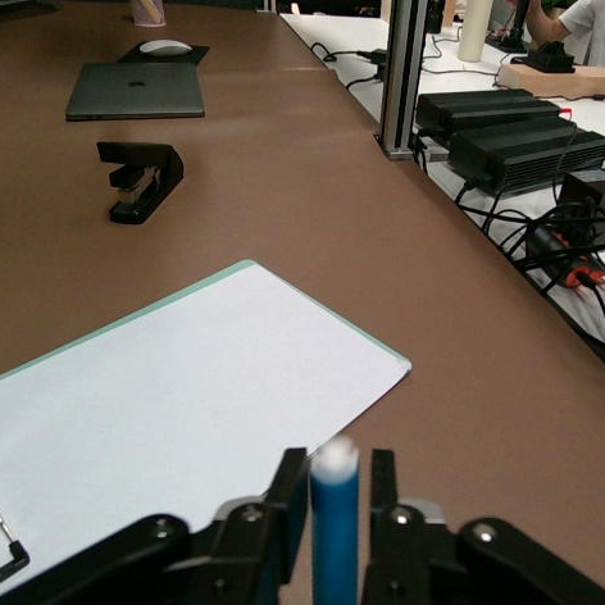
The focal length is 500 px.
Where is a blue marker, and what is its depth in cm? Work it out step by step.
Location: (333, 469)
Opposite edges: (313, 521), (356, 521)
Size in the image = 356 − 313 = 43 px
Physical size ≈ 1.3 cm
Depth = focal length × physical size ÷ size in the image = 500 × 1.3 ÷ 43 = 15.1 cm
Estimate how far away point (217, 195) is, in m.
0.632
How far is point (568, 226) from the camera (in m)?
0.559
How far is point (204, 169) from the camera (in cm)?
68.6
